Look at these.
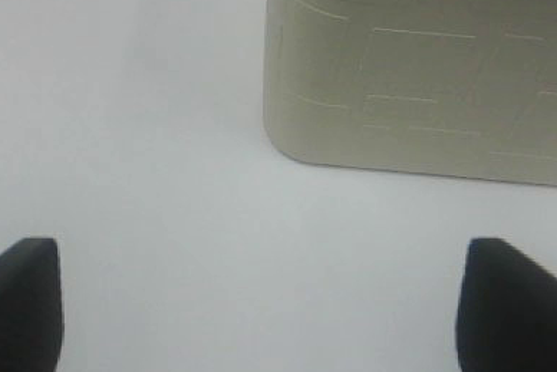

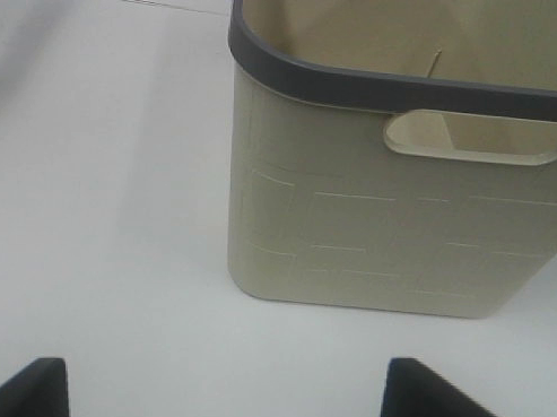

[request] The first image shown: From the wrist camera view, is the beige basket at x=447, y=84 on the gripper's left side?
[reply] no
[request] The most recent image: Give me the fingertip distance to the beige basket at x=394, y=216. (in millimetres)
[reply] 233 millimeters
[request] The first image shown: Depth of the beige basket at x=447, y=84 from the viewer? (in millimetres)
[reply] 344 millimeters
